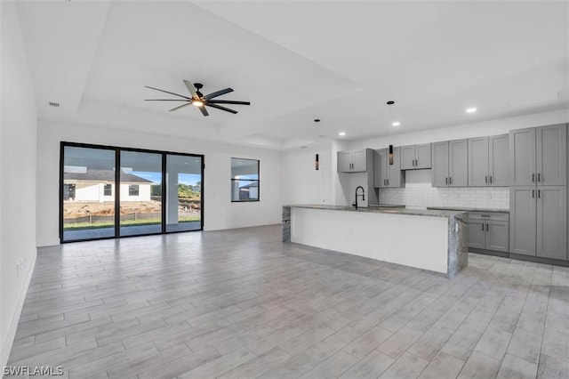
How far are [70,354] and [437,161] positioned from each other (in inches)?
278

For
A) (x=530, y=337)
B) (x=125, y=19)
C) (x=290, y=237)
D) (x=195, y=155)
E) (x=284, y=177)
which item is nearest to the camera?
(x=530, y=337)

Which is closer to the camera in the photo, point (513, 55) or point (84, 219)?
point (513, 55)

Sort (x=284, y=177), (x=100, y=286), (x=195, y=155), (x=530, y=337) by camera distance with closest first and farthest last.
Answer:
(x=530, y=337)
(x=100, y=286)
(x=195, y=155)
(x=284, y=177)

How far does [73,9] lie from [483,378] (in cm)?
431

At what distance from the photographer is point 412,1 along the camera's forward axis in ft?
7.61

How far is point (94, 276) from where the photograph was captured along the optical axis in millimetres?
4062

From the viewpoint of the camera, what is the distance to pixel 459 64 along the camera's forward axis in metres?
3.37

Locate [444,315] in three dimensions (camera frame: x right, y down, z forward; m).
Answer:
(1.60, 1.26, 2.82)

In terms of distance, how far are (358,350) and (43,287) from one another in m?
3.90

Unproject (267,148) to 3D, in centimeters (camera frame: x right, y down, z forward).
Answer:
(-61, -146, 993)

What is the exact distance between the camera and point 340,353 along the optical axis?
216cm

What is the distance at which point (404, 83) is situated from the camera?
13.0ft

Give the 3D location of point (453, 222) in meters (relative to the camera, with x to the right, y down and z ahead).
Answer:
(2.54, 0.50, 4.22)

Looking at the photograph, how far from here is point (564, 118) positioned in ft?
17.0

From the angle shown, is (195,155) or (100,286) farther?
(195,155)

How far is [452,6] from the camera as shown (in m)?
2.39

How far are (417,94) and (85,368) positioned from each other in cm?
499

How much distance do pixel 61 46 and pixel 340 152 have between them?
6792 millimetres

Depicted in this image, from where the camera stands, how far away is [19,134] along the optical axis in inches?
117

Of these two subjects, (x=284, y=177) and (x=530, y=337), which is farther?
(x=284, y=177)

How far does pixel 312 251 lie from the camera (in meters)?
5.71

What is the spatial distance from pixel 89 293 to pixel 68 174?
4.41 meters
